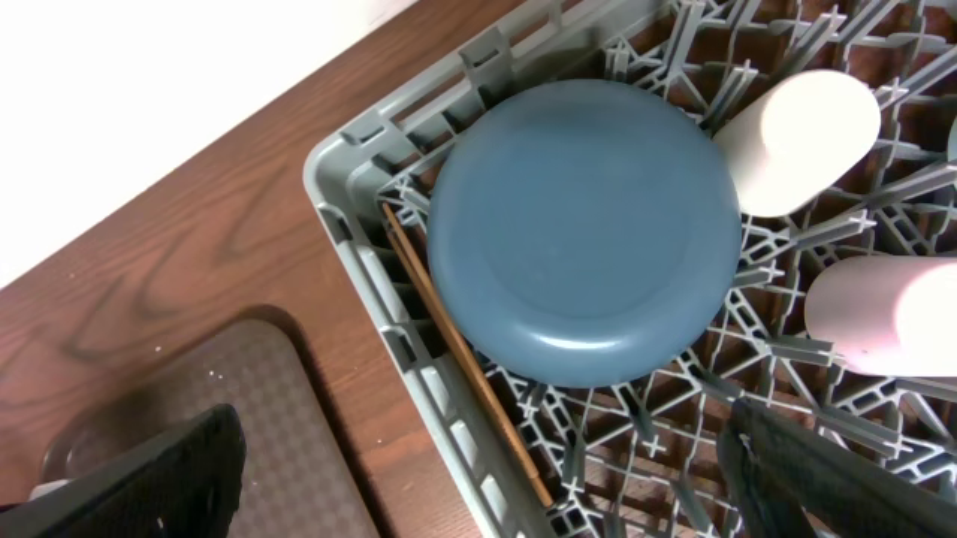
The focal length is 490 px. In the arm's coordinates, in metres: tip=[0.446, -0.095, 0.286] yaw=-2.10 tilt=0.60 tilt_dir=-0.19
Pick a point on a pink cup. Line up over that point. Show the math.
Pink cup: at (882, 298)
Spot straight below the gripper: (550, 370)
Gap right in the image ≈ 0.172 m
Gap up in the image ≈ 0.040 m
Image right, in the arm's axes = (cos(yaw), sin(yaw)) = (cos(-2.10), sin(-2.10)) = (-0.505, -0.863)
Image up, in the arm's axes = (-sin(yaw), cos(yaw)) = (0.863, -0.505)
Move = gap right * image right + gap up * image up = 0.172 * (-0.505, -0.863) + 0.040 * (0.863, -0.505) = (-0.052, -0.169) m
New position = tip + move = (0.446, -0.095) + (-0.052, -0.169) = (0.394, -0.264) m
Distance to move = sqrt((-0.052)^2 + (-0.169)^2) = 0.177 m
Lined up before moving (within 0.02 m)? 0.177 >= 0.02, so no
